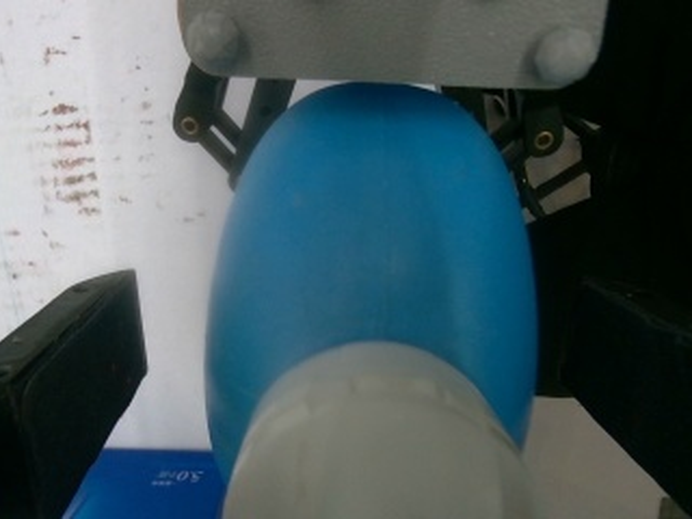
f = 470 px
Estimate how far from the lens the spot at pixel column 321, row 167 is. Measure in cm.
9.3cm
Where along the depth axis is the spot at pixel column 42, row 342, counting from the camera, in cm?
6.5cm
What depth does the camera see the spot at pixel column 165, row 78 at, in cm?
28.2cm
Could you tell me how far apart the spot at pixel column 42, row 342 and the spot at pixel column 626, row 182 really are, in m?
0.511m
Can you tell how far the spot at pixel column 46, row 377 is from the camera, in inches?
2.4in
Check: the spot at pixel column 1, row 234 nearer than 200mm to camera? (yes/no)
no
